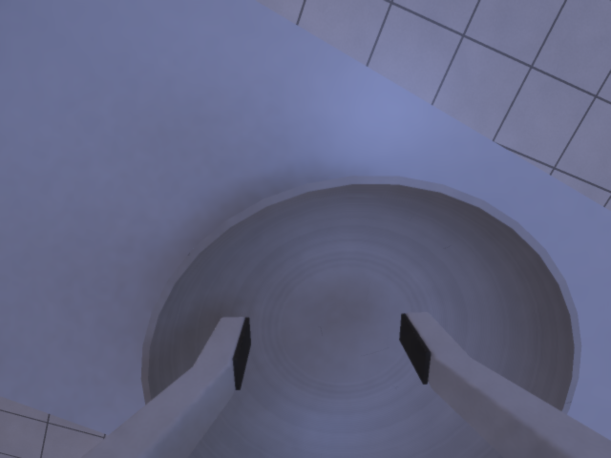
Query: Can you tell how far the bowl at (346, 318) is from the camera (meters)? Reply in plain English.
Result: From where the picture was taken, the bowl at (346, 318) is about 0.176 m away.
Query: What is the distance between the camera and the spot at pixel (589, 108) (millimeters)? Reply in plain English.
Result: The camera sees the spot at pixel (589, 108) at a depth of 152 mm.
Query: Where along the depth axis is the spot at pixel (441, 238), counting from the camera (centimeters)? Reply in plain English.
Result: From the lens, the spot at pixel (441, 238) is about 14.5 cm away.
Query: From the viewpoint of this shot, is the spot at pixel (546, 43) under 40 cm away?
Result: yes
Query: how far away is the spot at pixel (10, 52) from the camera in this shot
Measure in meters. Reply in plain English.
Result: The spot at pixel (10, 52) is at a depth of 0.141 m.
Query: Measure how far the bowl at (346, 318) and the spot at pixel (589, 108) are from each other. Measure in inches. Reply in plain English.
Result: The real-world distance between the bowl at (346, 318) and the spot at pixel (589, 108) is approximately 6.7 in.
